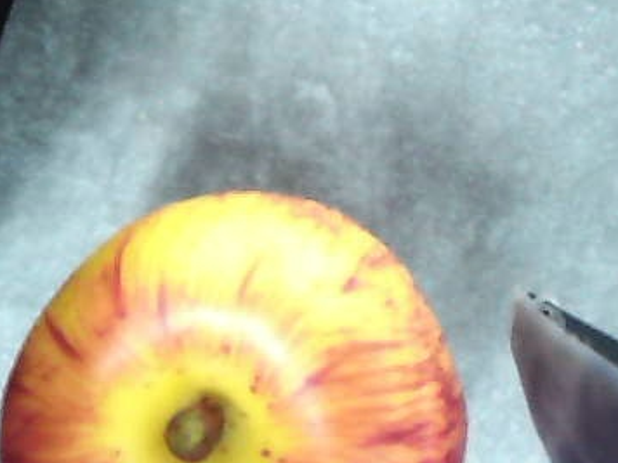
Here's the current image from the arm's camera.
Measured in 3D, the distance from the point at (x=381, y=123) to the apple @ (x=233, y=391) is 0.08 meters.
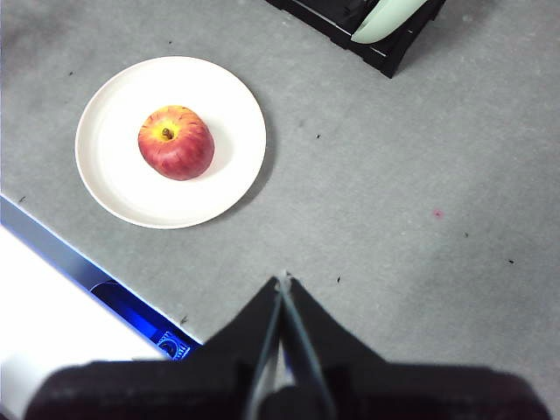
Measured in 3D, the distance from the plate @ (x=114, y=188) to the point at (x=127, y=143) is 0.05 meters.
